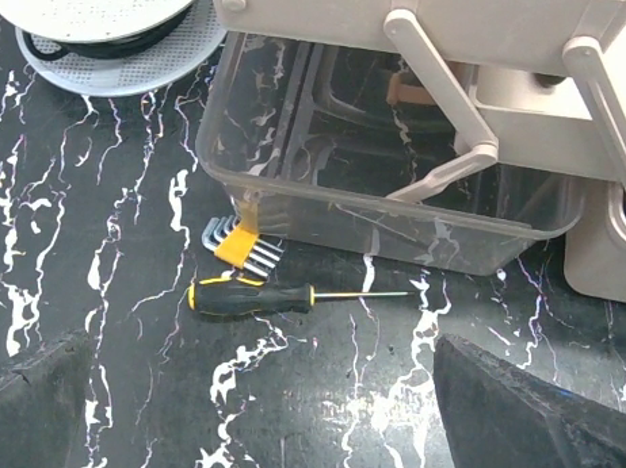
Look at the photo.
Must the jaws be moved left so they line up with the small screwdriver seen at (221,296)?
A. No B. Yes
B
How far is the small screwdriver seen at (221,296) in front of your fingers, counting only the gripper's forward direction?
A. 0.267 m B. 0.158 m
B
